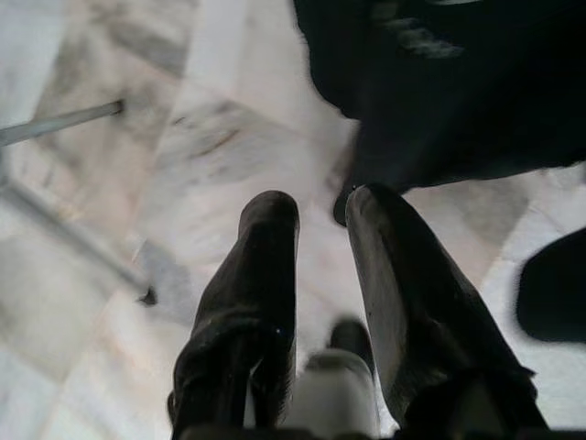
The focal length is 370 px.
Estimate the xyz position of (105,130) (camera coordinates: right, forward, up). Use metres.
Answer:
(-0.385, 0.762, 0.178)

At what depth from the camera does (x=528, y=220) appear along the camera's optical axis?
0.598m

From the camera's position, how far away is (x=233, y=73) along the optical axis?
2.330 feet

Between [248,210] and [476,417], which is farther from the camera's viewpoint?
[248,210]

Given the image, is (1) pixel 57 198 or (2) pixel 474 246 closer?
(2) pixel 474 246

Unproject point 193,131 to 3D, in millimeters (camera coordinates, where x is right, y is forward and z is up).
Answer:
(-191, 714, 164)

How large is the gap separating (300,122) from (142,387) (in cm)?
56.5

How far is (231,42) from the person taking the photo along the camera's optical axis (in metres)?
0.719

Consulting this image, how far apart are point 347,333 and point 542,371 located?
11.96 inches

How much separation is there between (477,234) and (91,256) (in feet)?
2.007

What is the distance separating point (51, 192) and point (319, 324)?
608mm

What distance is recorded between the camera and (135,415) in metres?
0.678

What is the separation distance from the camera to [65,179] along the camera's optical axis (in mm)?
765

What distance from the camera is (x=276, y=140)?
0.679 metres

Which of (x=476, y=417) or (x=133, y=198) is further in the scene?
(x=133, y=198)

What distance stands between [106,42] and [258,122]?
413 millimetres

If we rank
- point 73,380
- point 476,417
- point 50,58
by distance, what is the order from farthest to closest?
point 50,58, point 73,380, point 476,417

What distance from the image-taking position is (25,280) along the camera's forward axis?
76.0cm

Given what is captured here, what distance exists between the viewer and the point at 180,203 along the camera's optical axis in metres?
0.702

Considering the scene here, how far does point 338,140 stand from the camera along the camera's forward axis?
658mm

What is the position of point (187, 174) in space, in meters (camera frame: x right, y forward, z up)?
(-0.201, 0.706, 0.080)

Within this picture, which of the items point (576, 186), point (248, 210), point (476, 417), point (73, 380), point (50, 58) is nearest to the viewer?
point (476, 417)

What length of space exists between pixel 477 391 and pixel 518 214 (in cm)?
62.8
